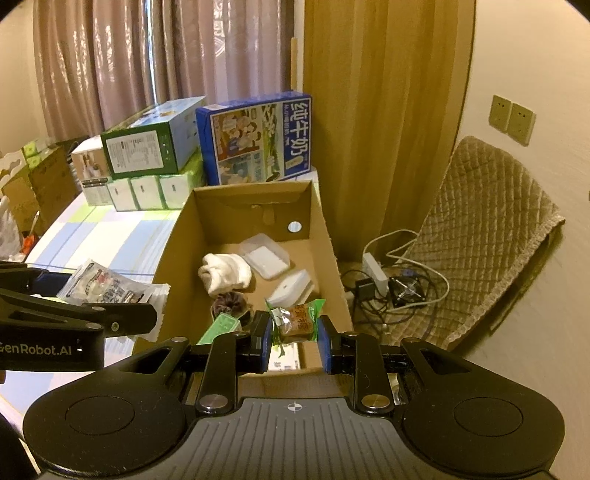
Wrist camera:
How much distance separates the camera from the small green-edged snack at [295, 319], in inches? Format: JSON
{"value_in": 5.8}
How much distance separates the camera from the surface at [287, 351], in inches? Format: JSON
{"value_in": 13.5}
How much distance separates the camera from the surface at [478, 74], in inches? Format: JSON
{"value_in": 21.4}
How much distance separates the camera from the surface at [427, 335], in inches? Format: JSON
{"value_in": 29.4}
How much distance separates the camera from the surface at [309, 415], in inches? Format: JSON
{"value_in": 2.1}
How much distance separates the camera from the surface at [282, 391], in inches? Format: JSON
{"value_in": 9.5}
